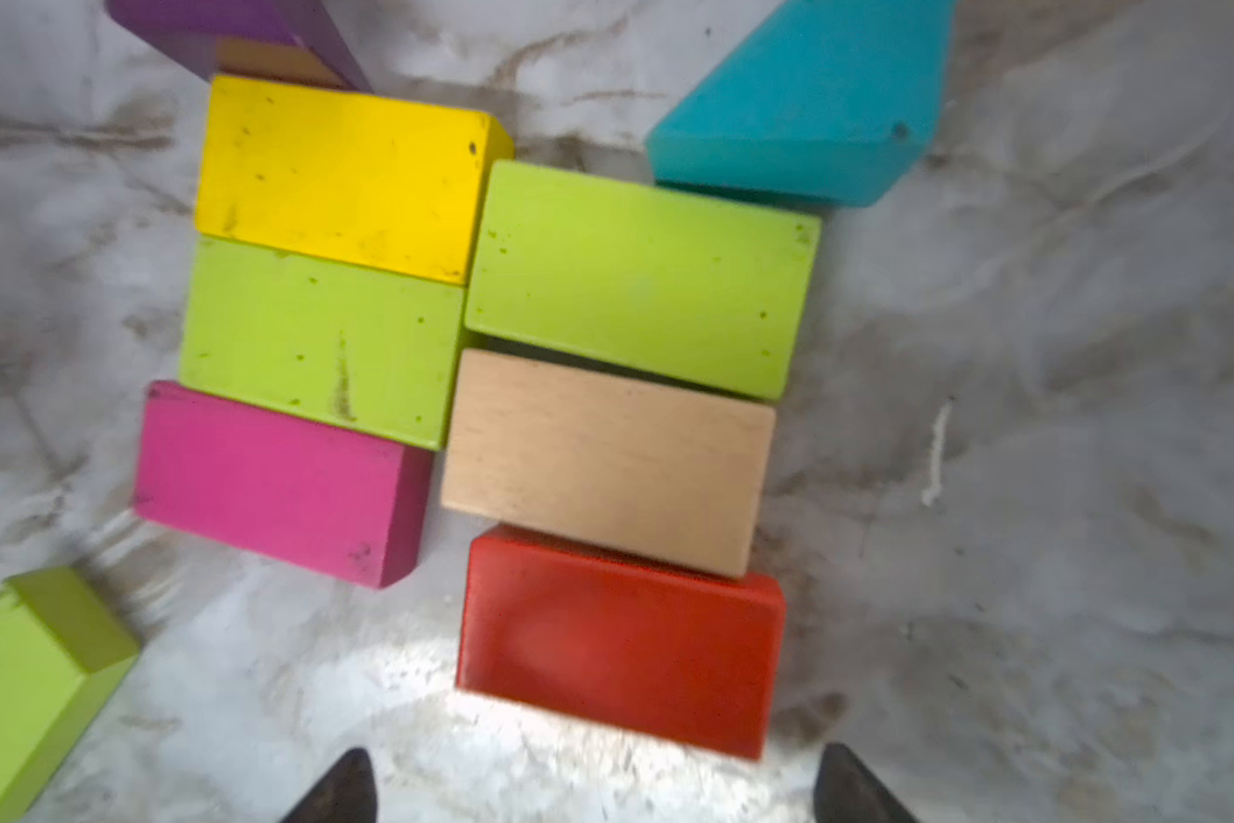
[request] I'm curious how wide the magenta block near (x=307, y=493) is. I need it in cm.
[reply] 2.8 centimetres.
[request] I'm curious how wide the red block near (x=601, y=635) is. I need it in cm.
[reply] 2.7 centimetres.
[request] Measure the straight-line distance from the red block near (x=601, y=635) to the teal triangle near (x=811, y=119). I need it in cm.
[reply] 8.2 centimetres.
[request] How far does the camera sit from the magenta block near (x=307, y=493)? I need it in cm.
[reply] 11.9 centimetres.
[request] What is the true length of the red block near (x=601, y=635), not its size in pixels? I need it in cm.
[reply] 5.3 centimetres.
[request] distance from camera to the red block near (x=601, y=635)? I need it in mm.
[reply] 101 millimetres.
